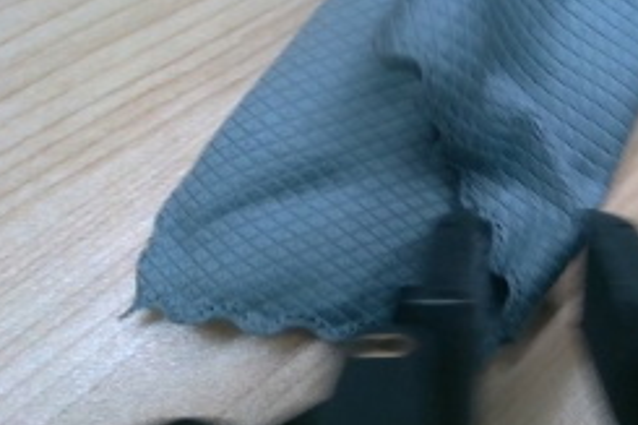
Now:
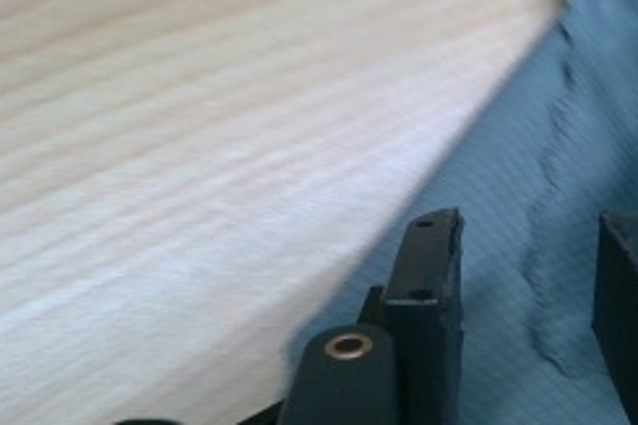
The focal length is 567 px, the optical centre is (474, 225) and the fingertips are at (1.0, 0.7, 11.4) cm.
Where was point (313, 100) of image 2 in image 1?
[191, 18]
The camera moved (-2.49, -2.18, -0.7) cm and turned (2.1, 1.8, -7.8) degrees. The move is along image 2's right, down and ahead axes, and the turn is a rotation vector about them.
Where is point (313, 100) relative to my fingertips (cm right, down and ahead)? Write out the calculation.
Same point in image 1: (191, 18)
Lens distortion: small
With the camera's turn undone = (191, 18) rotated by (-2.1, -1.8, 7.8) degrees = (202, 1)
Parallax in x = 202 - 313 = -111 px
Pixels from centre = 202 - 474 = -272 px
Depth = (focal length * move right - pixels from centre * move ahead) / parallax = (567 * (-2.49) - (-272) * (-0.7)) / (-111) = (-1411.83 - 190.4) / (-111) = -1602.23 / (-111) = 14.4 cm
Right of the camera = (x - centre x) * depth / focal length = (313 - 474) * 14.4 / 567 = -4.1 cm
Down from the camera = (y - centre y) * depth / focal length = (100 - 225) * 14.4 / 567 = -3.2 cm
Offset = (right, down, depth) - fingertips = (-4.1, -3.2, 14.4) - (1.0, 0.7, 11.4) = (-5.1, -3.9, 3.0) cm
Would closing now pinch that exact spot? no
